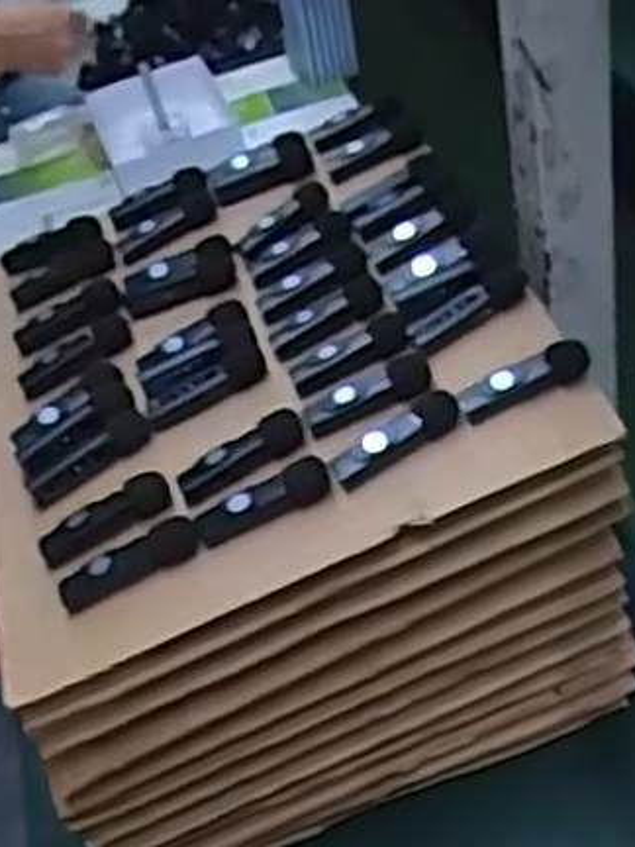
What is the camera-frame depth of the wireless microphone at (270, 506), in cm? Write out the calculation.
Opposite edges: (198, 534), (327, 471)
Real size across the view ≈ 6.5 cm
Apparent size = √((327 - 198)² + (534 - 471)²) = 144 px
Focal length ≈ 1180 px
Distance from the camera = focal length × real size / apparent size = 1180 × 6.5 / 144 = 53.3 cm
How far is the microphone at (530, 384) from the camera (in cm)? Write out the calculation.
Opposite edges: (459, 407), (588, 352)
Real size across the view ≈ 6.6 cm
Apparent size = √((588 - 459)² + (407 - 352)²) = 140 px
Distance from the camera = focal length × real size / apparent size = 1180 × 6.6 / 140 = 55.6 cm
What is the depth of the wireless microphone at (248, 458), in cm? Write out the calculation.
Opposite edges: (180, 490), (300, 422)
Real size across the view ≈ 6.6 cm
Apparent size = √((300 - 180)² + (490 - 422)²) = 138 px
Distance from the camera = focal length × real size / apparent size = 1180 × 6.6 / 138 = 56.4 cm
